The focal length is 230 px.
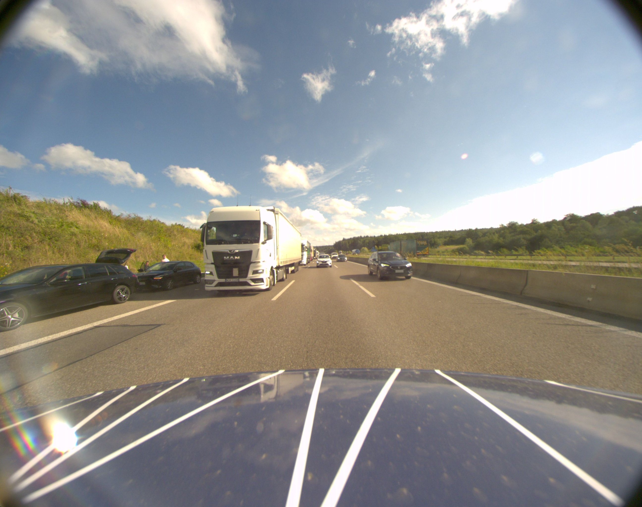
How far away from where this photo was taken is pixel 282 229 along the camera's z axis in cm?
1276

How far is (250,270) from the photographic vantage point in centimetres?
872

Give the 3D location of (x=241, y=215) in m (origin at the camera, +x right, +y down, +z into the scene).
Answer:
(-3.23, -1.60, 9.05)

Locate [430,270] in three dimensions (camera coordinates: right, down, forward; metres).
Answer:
(6.76, 0.88, 14.03)

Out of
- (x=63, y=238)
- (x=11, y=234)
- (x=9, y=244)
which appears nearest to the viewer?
(x=9, y=244)

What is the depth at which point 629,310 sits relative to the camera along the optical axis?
4.83m

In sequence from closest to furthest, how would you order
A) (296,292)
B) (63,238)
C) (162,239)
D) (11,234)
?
(296,292) < (11,234) < (63,238) < (162,239)

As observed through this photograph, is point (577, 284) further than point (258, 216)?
No

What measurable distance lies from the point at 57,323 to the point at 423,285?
1302 centimetres

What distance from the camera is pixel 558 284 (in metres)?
6.39

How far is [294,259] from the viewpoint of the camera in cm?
1807

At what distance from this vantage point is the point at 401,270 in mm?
13089

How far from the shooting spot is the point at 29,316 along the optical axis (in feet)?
18.2

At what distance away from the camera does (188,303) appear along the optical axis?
8.44 m

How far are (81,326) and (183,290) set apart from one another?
584 centimetres

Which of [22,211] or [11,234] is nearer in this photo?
[11,234]

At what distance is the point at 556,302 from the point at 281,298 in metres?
8.50

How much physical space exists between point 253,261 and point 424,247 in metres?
39.2

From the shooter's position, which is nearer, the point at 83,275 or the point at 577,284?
the point at 577,284

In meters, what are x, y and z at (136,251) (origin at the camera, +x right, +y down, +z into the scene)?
(-17.17, -0.45, 20.87)

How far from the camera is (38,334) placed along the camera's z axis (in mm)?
5323

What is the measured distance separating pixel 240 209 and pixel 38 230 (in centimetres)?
1541

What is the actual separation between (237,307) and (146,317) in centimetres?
250
